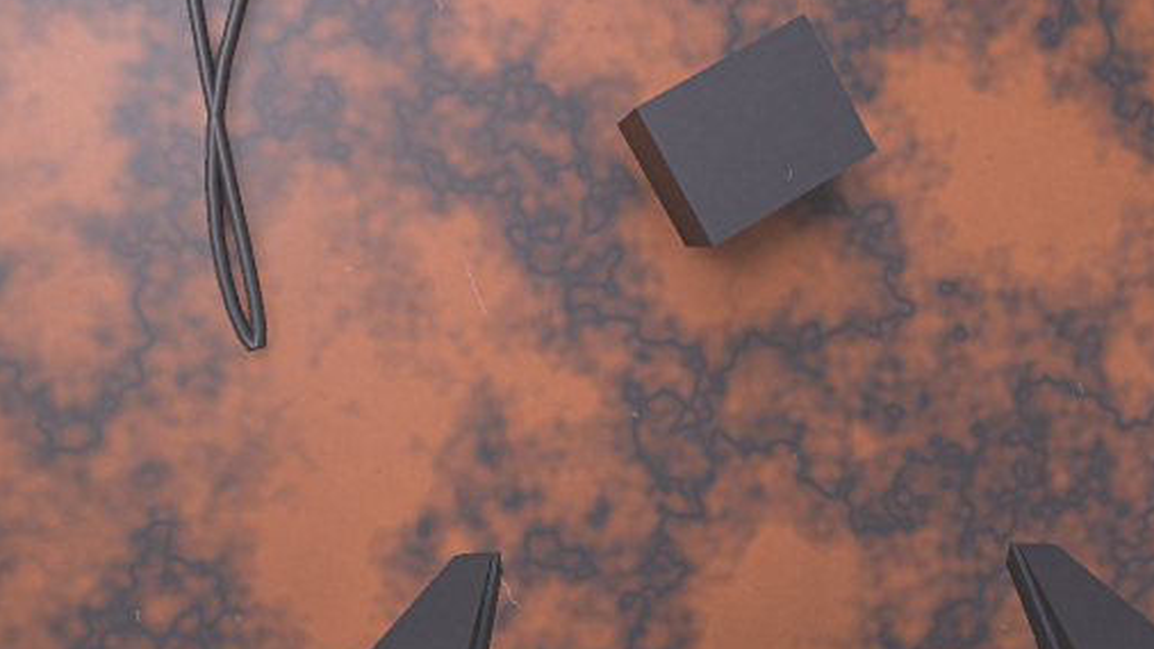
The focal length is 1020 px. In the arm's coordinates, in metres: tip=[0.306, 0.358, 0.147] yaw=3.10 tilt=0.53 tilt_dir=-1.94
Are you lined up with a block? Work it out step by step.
Block: pixel (747, 135)
Spot straight below the gripper: (598, 384)
Error right in the picture ≈ 0.039 m
Error up in the picture ≈ 0.073 m
Picture right, in the arm's axes = (cos(yaw), sin(yaw)) = (cos(3.10), sin(3.10)) = (-0.999, 0.042)
Picture up, in the arm's axes = (-sin(yaw), cos(yaw)) = (-0.042, -0.999)
Move = error right × picture right + error up × picture up = 0.039 × (-0.999, 0.042) + 0.073 × (-0.042, -0.999) = (-0.042, -0.071) m
Target = tip + move = (0.306, 0.358) + (-0.042, -0.071) = (0.264, 0.287) m
Distance to move = √((-0.042)² + (-0.071)²) = 0.082 m
Lined up (within 0.02 m)? 0.082 ≥ 0.02, so no
